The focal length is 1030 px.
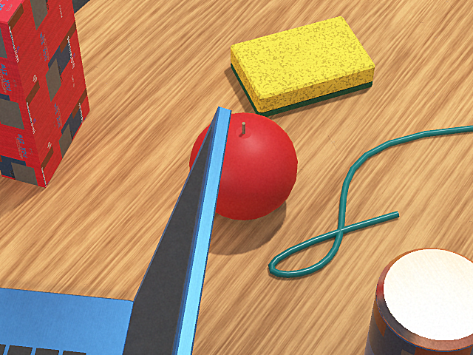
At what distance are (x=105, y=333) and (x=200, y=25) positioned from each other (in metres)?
0.338

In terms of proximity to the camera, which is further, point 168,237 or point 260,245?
point 260,245

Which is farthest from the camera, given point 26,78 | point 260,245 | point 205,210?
point 260,245

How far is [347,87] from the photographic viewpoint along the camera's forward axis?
879 millimetres

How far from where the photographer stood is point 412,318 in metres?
0.615

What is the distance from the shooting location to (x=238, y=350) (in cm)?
72.7

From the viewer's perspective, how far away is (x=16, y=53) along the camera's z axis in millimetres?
709

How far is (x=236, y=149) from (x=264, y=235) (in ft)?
0.265

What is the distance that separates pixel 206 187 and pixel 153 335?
9.3cm

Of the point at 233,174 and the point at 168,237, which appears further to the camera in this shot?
the point at 233,174

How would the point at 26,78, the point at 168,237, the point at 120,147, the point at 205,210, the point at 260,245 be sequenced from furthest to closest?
the point at 120,147
the point at 260,245
the point at 26,78
the point at 168,237
the point at 205,210

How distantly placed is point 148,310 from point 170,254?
47 millimetres

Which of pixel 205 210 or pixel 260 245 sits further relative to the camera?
pixel 260 245

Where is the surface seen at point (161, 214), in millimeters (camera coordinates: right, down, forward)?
(-59, 29, 803)

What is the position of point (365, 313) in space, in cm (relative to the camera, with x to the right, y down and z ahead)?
(9.4, 9.8, 74.6)

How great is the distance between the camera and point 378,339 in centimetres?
64.1

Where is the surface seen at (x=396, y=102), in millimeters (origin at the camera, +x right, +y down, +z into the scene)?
(137, -64, 880)

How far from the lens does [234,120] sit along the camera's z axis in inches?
30.15

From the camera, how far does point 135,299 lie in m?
0.722

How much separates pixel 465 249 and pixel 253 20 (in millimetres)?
303

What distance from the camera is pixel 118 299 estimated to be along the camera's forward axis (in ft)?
2.426

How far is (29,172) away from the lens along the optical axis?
811 millimetres

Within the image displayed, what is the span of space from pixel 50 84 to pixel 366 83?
27.5 centimetres
